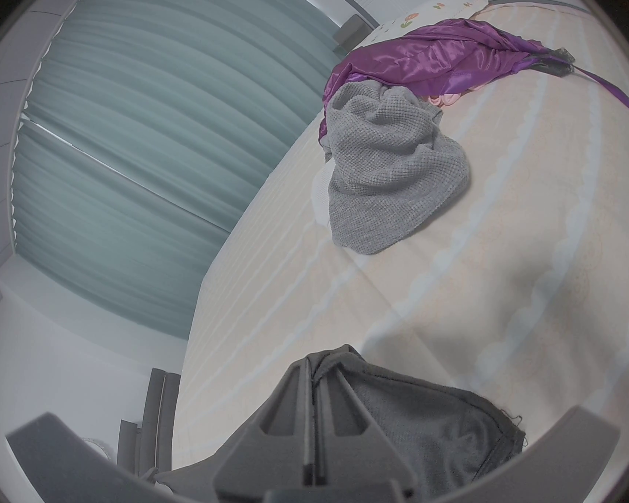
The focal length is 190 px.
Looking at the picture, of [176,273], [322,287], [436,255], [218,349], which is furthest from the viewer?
[176,273]

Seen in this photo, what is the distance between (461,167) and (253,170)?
1316 millimetres

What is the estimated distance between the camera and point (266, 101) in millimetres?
1016

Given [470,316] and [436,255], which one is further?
[436,255]

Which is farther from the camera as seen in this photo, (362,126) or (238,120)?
(238,120)

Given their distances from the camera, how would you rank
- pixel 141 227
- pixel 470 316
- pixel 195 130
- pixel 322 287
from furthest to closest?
pixel 141 227 > pixel 195 130 > pixel 322 287 > pixel 470 316

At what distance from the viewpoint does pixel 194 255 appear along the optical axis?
4.564 ft

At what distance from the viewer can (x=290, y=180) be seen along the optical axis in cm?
59.7

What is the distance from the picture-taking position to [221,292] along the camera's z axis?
2.113 feet

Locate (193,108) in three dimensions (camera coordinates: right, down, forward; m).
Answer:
(-0.745, -0.912, 0.906)

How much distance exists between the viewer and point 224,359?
36.7cm

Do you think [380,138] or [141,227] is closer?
[380,138]

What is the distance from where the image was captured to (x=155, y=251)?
1275 mm

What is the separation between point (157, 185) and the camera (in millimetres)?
1061

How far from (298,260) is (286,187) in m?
0.348

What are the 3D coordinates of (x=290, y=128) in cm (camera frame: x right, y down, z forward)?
(-15.6, -81.8, 113.9)

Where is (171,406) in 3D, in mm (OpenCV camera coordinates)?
(-1414, 1522, 1231)

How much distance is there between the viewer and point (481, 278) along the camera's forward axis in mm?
112

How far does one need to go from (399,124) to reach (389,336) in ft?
0.642

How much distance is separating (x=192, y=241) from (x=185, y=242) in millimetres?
58

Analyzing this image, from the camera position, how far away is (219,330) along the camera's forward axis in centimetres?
46.8

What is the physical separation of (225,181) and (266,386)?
1.304 metres

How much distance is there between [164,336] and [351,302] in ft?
8.988
